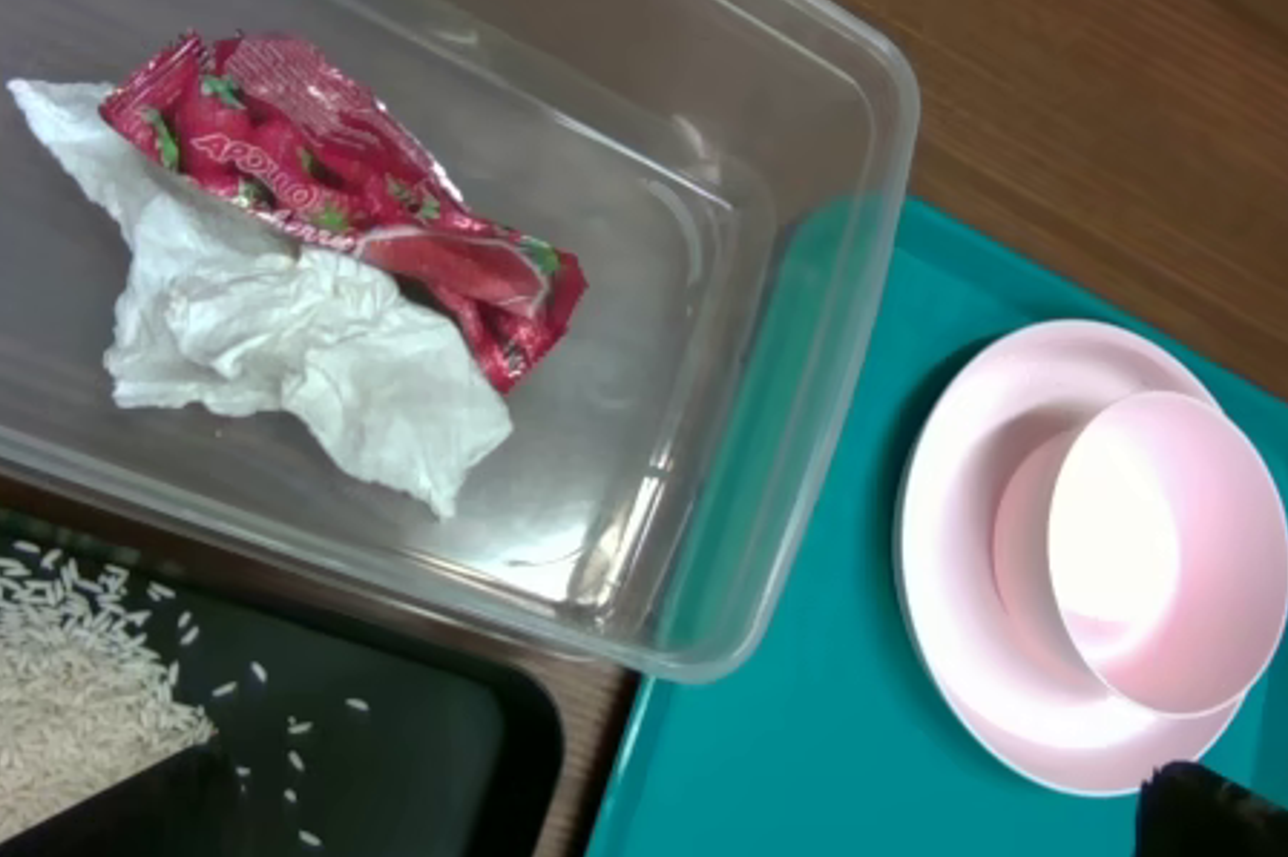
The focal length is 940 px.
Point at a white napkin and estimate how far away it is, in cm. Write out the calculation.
Location: (268, 326)
Endpoints: (158, 406), (275, 233)
Size in the image = √((275 − 158)² + (406 − 233)²) = 209 px
Physical size ≈ 5.7 cm
Depth = focal length × physical size ÷ size in the image = 940 × 5.7 ÷ 209 = 25.6 cm
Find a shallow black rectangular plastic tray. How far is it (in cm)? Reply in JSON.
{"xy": [421, 786], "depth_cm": 29.1}
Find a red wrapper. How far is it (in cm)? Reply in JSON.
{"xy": [237, 107], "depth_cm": 25.2}
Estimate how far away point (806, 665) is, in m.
0.343
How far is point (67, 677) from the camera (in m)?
0.258
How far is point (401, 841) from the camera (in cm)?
28.7
